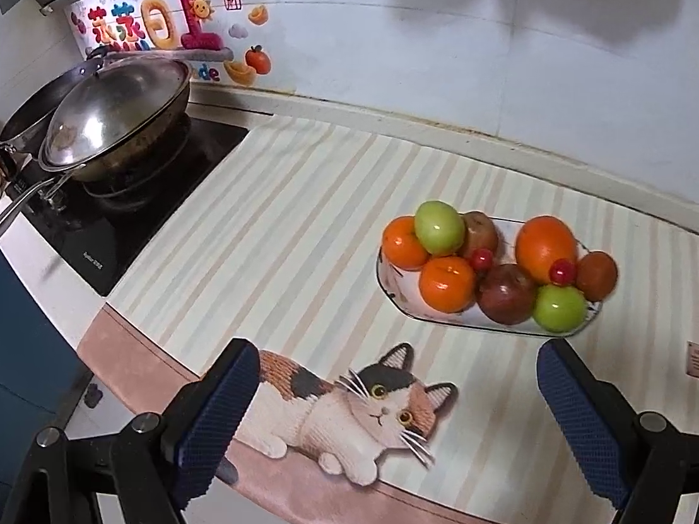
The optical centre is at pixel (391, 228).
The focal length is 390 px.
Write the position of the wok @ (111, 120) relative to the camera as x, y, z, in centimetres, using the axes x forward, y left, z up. (45.5, 43.3, 17.2)
